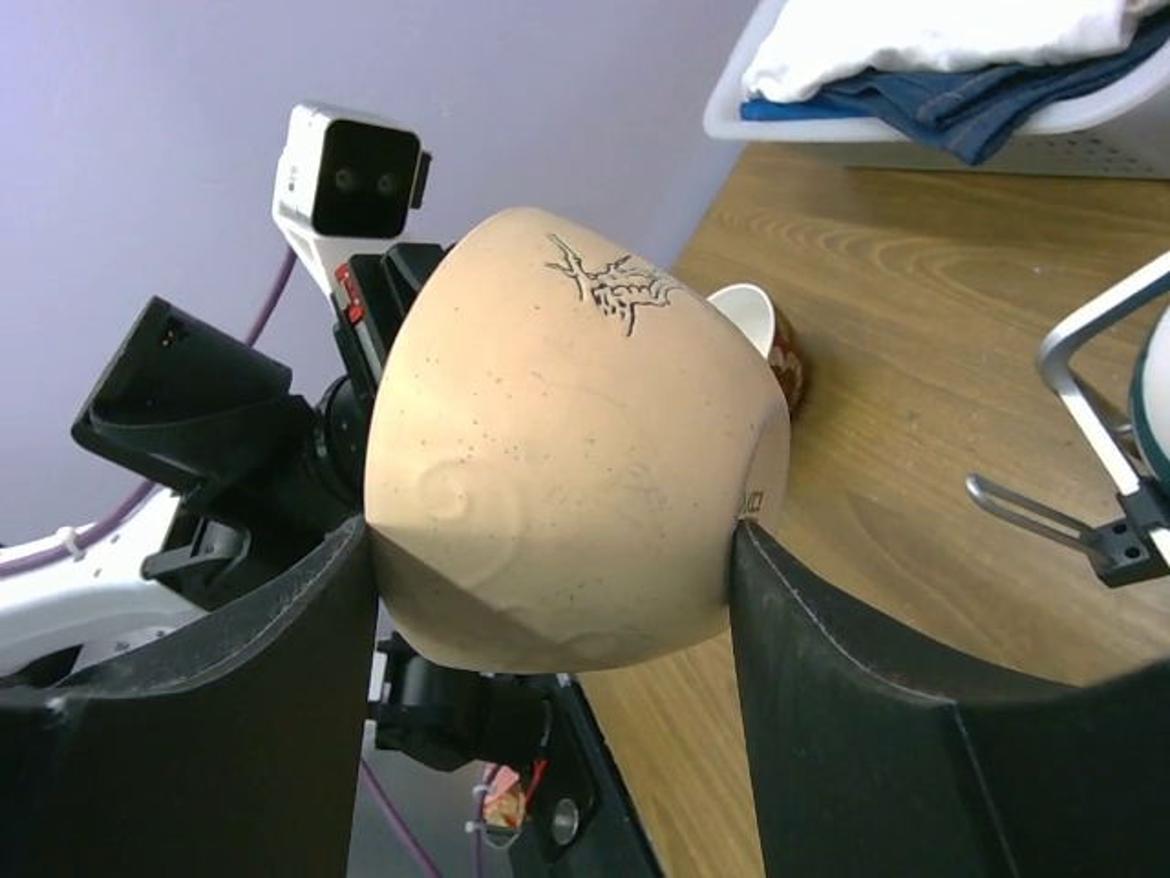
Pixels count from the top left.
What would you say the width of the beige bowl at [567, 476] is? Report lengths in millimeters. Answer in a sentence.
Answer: The true width of the beige bowl at [567, 476] is 85 millimeters.
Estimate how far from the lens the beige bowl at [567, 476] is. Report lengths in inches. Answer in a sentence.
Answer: From the viewpoint of this photo, the beige bowl at [567, 476] is 4.8 inches away.
